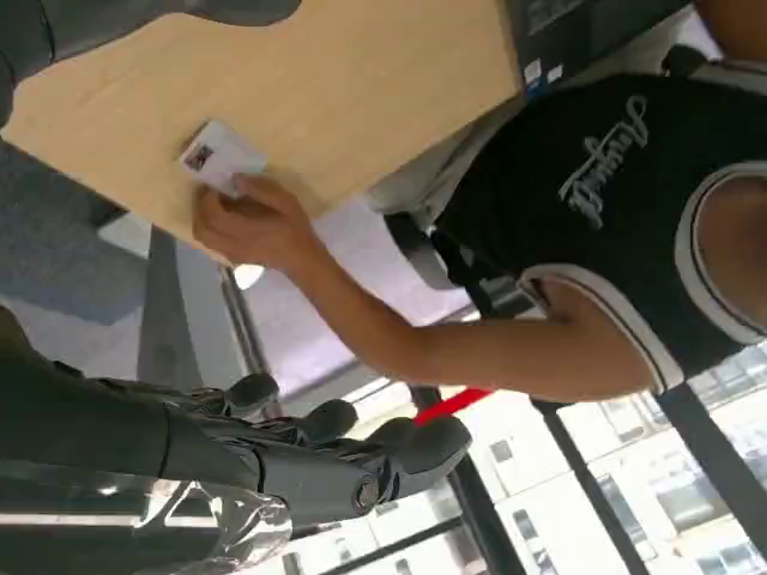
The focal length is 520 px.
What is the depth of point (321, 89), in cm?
48.7
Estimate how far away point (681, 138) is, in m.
0.596
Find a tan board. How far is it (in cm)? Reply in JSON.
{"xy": [348, 84], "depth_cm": 49.5}
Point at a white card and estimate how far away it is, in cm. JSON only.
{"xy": [221, 156], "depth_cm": 50.7}
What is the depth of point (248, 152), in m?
0.519
